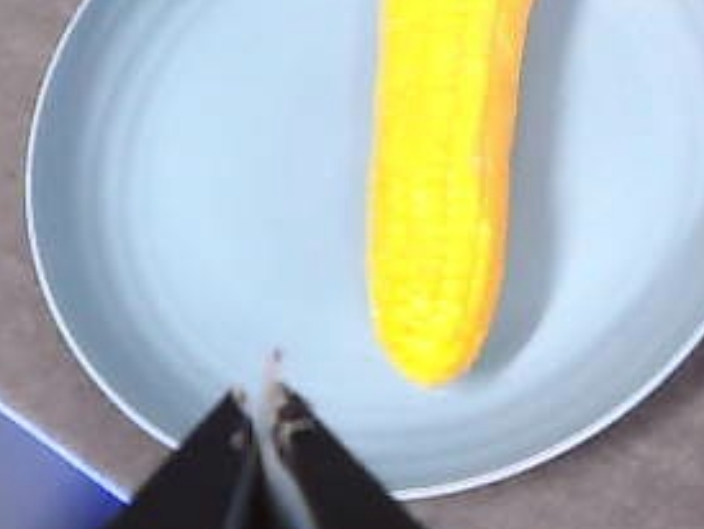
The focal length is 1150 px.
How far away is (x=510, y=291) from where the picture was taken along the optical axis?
0.995 feet

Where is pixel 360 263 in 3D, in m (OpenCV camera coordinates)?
(0.002, 0.000, 0.316)

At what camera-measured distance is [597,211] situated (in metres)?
0.30

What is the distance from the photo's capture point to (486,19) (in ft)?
0.96

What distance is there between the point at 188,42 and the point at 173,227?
6.2 centimetres

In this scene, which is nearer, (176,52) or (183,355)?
(183,355)

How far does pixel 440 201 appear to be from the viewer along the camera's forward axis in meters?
0.28

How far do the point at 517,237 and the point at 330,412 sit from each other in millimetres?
67

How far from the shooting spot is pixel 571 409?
0.28m

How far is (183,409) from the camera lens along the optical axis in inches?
12.01

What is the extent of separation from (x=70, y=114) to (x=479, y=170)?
12.9 cm

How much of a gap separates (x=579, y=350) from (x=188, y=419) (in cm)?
10.1

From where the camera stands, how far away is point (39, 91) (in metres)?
0.36

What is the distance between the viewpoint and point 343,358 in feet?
1.01

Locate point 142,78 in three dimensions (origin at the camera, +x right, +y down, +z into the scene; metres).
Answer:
(-0.064, -0.057, 0.350)

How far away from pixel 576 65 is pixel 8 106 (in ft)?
0.58

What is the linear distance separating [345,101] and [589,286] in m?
0.09

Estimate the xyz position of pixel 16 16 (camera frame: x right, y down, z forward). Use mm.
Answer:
(-112, -83, 378)

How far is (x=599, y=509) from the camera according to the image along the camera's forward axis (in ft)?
0.93
